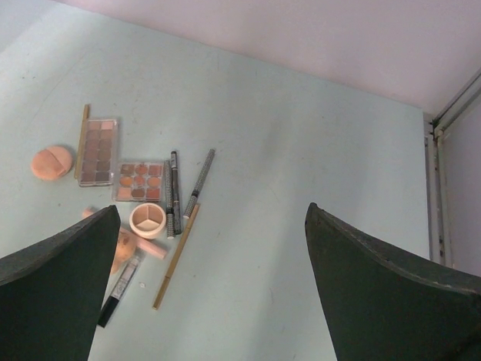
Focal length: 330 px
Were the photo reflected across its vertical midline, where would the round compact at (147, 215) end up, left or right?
Right.

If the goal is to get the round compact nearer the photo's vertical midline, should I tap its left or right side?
Left.

